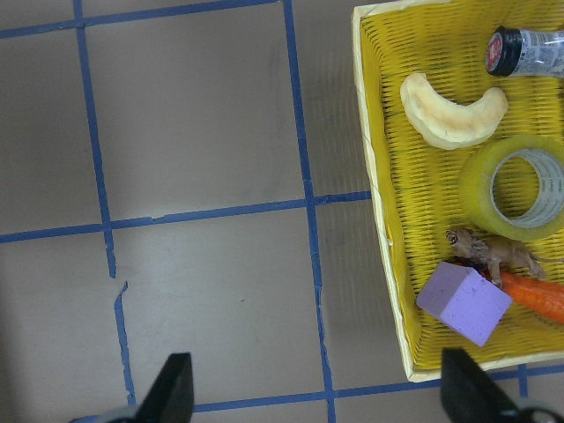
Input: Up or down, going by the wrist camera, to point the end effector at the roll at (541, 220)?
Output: In the picture, up.
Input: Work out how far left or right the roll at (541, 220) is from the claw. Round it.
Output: 26 cm right or so.
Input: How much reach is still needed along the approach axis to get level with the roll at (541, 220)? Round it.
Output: I'd say 28 cm.
